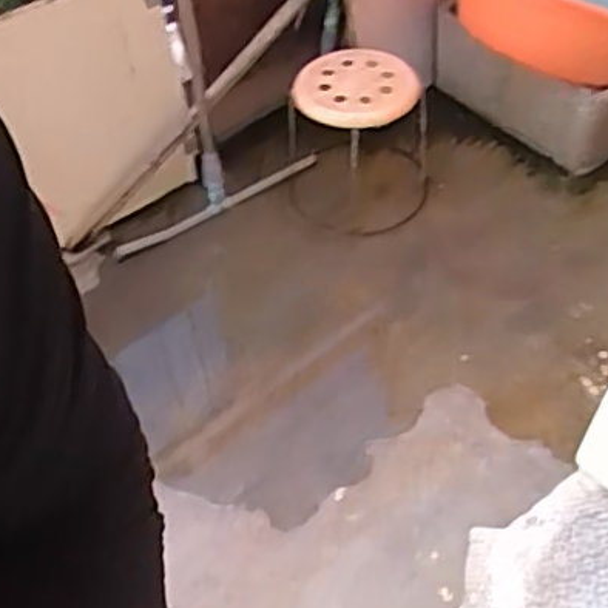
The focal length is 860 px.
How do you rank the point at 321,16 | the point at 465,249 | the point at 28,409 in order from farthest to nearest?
the point at 321,16, the point at 465,249, the point at 28,409

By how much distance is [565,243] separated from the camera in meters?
1.623

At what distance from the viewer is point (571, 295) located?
64.20 inches

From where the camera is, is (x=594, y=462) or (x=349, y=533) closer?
(x=594, y=462)

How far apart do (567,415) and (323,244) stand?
0.646 meters

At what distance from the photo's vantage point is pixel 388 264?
1758 mm

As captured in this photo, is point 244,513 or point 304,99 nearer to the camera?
point 244,513

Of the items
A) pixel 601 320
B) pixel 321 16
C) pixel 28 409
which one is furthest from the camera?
pixel 321 16

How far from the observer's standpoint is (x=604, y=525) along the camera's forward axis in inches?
42.95

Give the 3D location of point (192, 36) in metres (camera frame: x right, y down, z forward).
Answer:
(-0.223, -0.535, 1.705)

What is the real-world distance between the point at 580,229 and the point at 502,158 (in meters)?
0.233

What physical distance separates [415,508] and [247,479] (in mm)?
274

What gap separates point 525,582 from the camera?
1.033 meters

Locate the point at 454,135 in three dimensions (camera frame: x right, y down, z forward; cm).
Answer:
(32.0, -36.0, 181.2)

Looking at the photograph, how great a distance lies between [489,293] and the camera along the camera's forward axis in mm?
1695

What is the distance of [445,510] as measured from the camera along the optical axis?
1.342 meters

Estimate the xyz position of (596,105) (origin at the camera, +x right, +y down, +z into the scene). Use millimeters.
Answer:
(543, -368, 1571)

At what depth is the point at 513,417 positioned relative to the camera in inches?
55.02

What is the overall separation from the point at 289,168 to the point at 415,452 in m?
0.714

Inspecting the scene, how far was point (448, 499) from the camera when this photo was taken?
134.7cm

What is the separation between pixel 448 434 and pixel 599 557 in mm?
370

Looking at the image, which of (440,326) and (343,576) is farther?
(440,326)

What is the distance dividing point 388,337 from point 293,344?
20.6 centimetres
